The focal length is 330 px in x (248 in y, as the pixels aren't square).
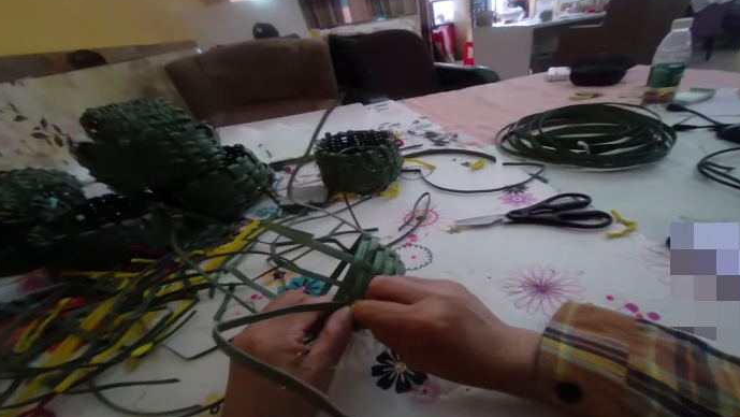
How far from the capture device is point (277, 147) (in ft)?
2.813

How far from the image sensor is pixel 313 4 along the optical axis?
16.191 ft

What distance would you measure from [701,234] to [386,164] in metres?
0.420

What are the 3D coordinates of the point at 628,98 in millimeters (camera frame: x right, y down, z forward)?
(668, -379, 795)

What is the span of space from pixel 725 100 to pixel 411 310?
0.998m

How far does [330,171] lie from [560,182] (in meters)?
0.380

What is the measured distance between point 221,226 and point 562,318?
0.530m

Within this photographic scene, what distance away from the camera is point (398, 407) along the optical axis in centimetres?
26.2

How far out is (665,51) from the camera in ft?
2.144

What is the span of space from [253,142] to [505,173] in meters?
0.643

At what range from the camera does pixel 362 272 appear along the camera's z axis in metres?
0.268

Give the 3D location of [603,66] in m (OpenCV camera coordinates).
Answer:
(0.703, -0.566, 0.931)

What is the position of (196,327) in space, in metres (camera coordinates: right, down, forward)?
(-0.187, 0.172, 0.389)

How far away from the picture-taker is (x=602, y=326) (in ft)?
0.771

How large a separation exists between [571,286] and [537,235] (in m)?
0.097

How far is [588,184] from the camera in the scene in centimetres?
49.1

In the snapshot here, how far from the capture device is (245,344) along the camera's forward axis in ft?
0.722

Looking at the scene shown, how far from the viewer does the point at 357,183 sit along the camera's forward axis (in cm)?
56.5
